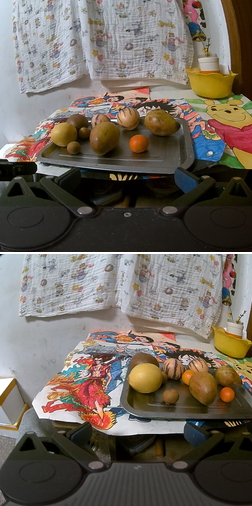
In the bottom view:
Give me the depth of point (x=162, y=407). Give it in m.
0.242 m
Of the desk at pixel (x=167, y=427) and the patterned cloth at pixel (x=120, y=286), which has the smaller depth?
The desk
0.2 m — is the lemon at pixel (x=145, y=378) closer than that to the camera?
No
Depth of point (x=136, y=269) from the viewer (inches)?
17.2 in
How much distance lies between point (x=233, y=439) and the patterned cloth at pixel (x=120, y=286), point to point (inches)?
24.4 in
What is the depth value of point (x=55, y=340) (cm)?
65.3 cm
